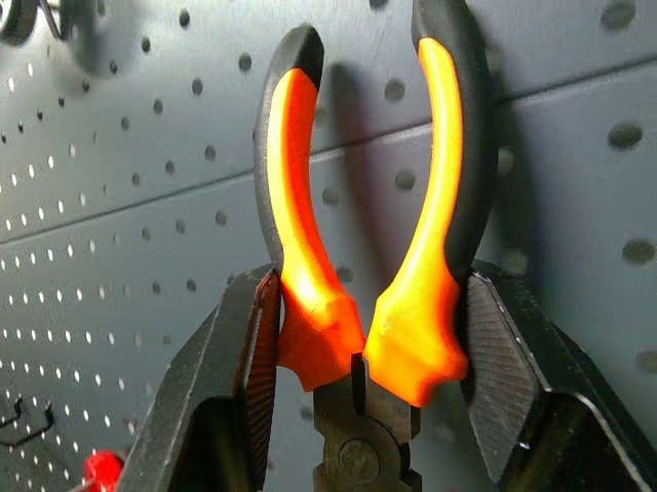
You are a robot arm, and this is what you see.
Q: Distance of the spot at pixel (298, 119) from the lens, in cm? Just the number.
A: 9.8
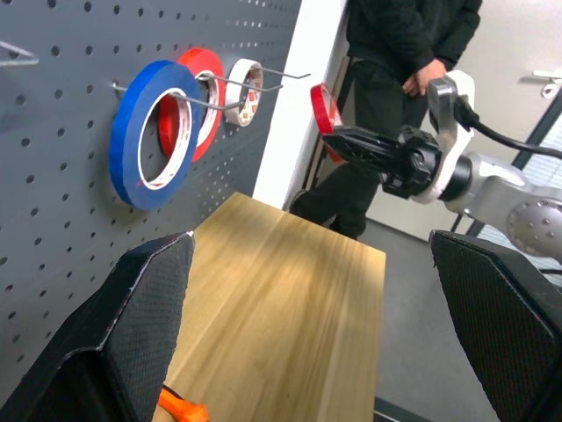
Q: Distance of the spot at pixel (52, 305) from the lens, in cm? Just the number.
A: 26.3
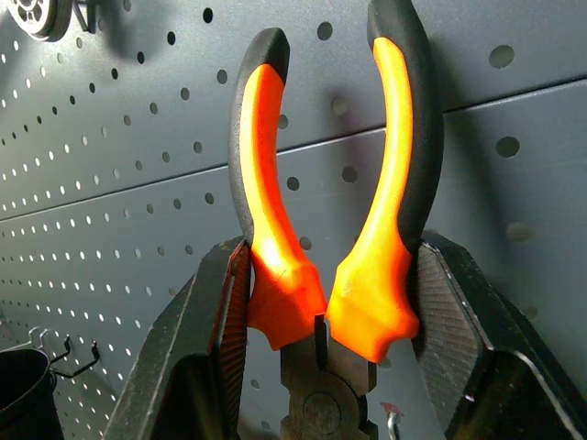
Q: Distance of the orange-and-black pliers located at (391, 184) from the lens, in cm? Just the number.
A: 7.8
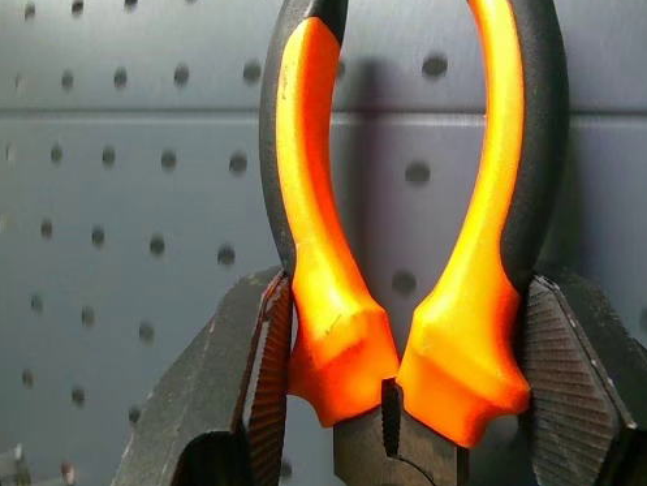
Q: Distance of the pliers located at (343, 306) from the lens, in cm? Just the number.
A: 8.3
